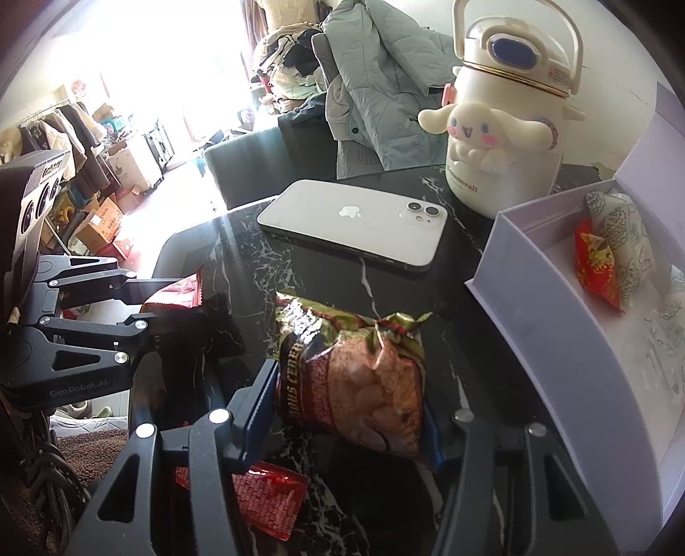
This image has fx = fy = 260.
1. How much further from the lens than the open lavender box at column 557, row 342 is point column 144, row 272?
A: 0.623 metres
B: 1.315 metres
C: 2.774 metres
B
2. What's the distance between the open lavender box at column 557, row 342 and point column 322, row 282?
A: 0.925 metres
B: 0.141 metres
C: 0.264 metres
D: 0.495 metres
B
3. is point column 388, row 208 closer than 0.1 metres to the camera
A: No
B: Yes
A
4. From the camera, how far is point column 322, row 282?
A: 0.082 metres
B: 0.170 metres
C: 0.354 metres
B
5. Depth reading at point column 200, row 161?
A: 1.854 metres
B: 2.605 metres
A
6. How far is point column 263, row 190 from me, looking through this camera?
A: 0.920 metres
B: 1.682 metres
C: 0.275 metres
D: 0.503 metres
A
